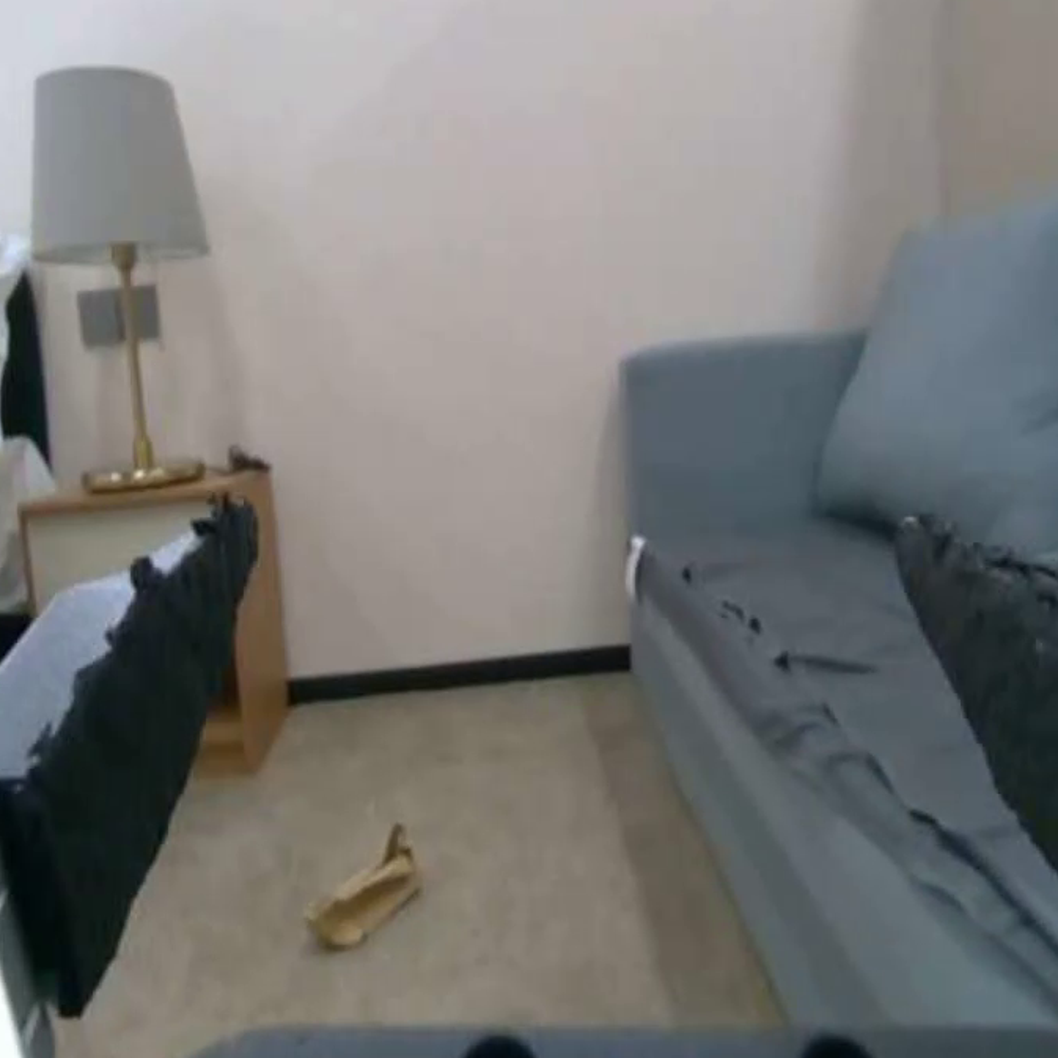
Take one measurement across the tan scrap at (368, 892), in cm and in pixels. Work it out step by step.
True span ≈ 7.5 cm
Opposite edges: (352, 877), (392, 916)
Span in the image = √((392 - 352)² + (916 - 877)²) = 56 px
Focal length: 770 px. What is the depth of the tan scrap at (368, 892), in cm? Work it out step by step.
Depth = focal length · true span / span in the image = 770 · 7.5 / 56 = 103.1 cm
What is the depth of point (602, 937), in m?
1.024
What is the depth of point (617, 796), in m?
1.345
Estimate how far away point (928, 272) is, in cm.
138.9
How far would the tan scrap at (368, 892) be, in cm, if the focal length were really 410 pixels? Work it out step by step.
Depth = focal length · true span / span in the image = 410 · 7.5 / 56 = 54.9 cm
